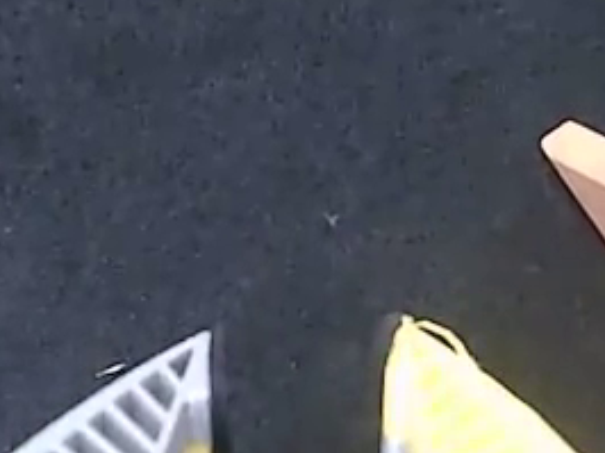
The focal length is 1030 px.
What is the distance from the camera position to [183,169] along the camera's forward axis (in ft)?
0.546

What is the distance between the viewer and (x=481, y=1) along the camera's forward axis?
0.587ft

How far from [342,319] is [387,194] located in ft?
0.072

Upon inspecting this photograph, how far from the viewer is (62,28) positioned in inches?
6.65

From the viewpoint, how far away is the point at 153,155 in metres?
0.166

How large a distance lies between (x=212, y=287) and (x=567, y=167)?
61 millimetres

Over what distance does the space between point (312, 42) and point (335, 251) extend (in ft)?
0.118

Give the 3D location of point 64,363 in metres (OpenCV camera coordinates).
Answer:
(-0.036, 0.021, 0.158)

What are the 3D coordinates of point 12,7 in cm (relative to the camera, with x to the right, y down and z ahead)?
(-4.8, -3.6, 16.9)

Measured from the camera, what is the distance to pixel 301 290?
164 millimetres

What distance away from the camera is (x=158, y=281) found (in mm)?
162

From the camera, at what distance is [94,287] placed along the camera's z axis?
0.161 metres

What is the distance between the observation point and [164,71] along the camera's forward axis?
169 millimetres

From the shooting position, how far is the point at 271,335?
16.2cm

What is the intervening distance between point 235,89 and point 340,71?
0.018 m

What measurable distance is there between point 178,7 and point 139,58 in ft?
0.036

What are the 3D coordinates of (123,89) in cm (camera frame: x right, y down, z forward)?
(-2.9, -2.2, 16.8)
